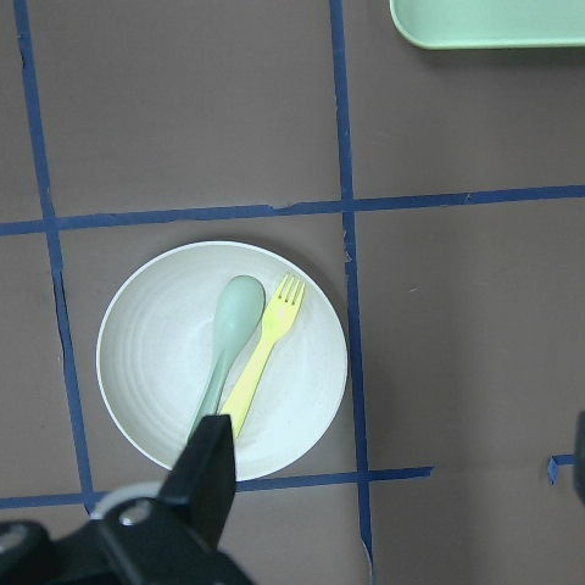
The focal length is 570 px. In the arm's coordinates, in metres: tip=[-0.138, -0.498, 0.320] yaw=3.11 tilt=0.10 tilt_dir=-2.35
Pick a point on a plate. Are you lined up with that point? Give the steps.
Plate: pixel (157, 335)
Going straight down, the gripper lands at: (357, 287)
Gap right in the image ≈ -0.166 m
Gap up in the image ≈ -0.036 m
Image right, in the arm's axes = (cos(yaw), sin(yaw)) = (cos(3.11), sin(3.11)) = (-1.000, 0.032)
Image up, in the arm's axes = (-sin(yaw), cos(yaw)) = (-0.032, -1.000)
Move = gap right * image right + gap up * image up = -0.166 * (-1.000, 0.032) + (-0.036) * (-0.032, -1.000) = (0.167, 0.031) m
Goal = tip + move = (-0.138, -0.498) + (0.167, 0.031) = (0.029, -0.467) m
Distance to move = sqrt(0.167^2 + 0.031^2) = 0.170 m
Lined up (within 0.02 m)? 0.170 >= 0.02, so no
